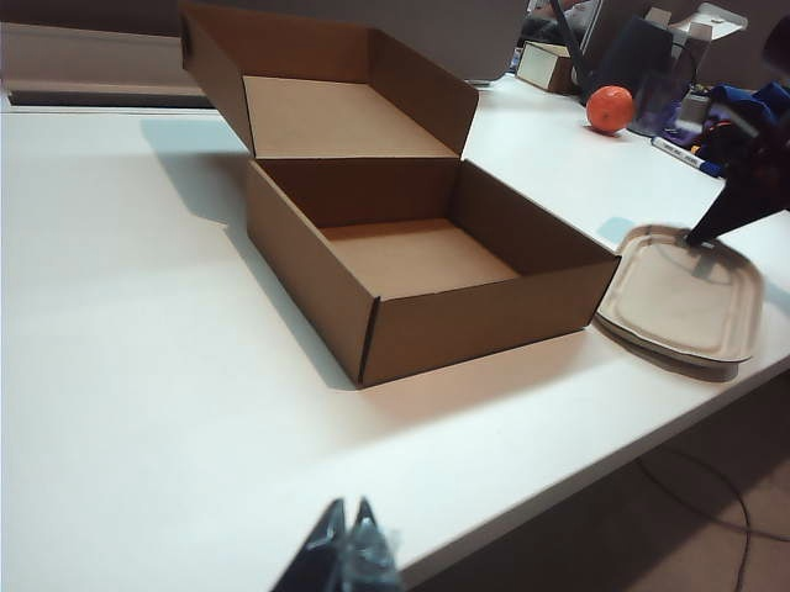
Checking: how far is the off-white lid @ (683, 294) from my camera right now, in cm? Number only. 49.8
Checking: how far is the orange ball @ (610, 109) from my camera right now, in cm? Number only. 94.7
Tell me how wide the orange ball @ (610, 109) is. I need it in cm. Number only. 7.8
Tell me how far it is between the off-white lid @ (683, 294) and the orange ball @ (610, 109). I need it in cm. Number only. 55.7
